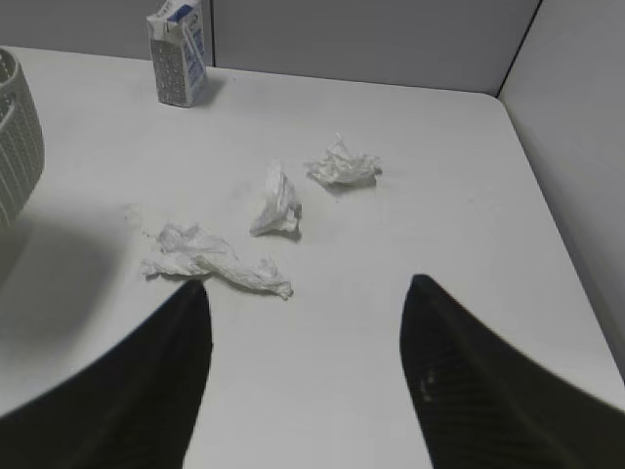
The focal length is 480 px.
I need to know if the point at (101, 201) is closer than 40 inches to the camera. Yes or no?

Yes.

I need to know if the point at (537, 101) is closer than 50 inches to the camera. Yes or no?

Yes.

I need to know if the point at (23, 364) is closer than 10 inches to the camera. Yes or no?

No.

I need to know if the point at (602, 423) is closer than 4 inches to the camera. Yes or no?

Yes.

I need to know if the point at (443, 405) is closer than 1.8 inches to the camera. Yes or no?

No.

I need to know if the point at (37, 285) is closer than 33 inches to the camera. Yes or no?

Yes.

How much distance separates the camera from the point at (234, 59)? (Unit: inches)

25.0

dist the point at (537, 101) to the point at (602, 423)? (Unit: inches)

22.7

